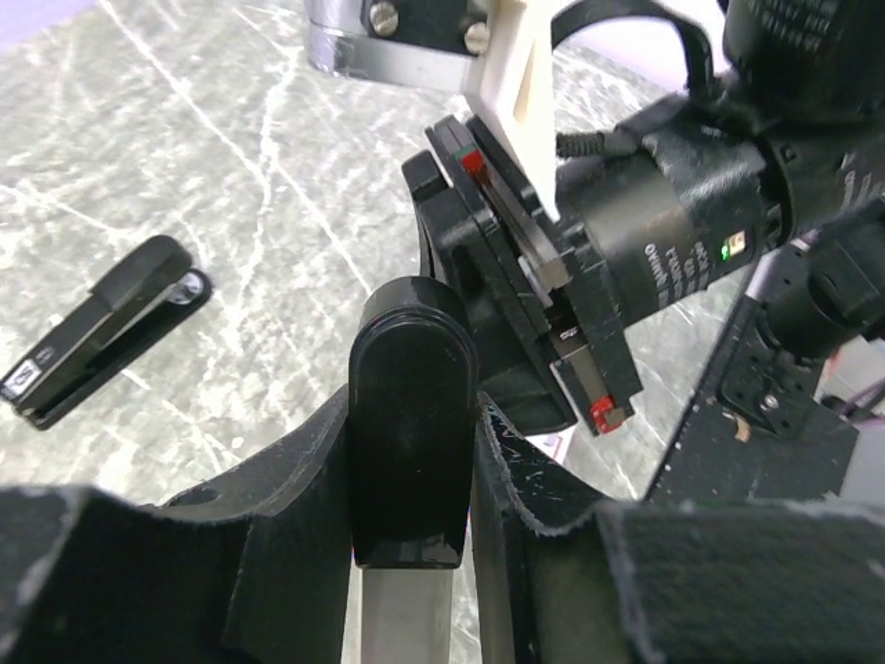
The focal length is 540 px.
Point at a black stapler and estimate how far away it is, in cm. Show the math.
Pixel: (152, 289)
Edge pixels: (79, 305), (126, 364)
Span in the image = √((126 − 79)² + (364 − 305)²) = 75 px
True span ≈ 5.3 cm
Distance = focal length × true span / span in the image = 540 × 5.3 / 75 = 38.2 cm
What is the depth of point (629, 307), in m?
0.160
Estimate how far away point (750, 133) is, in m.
0.144
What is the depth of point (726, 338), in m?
0.461
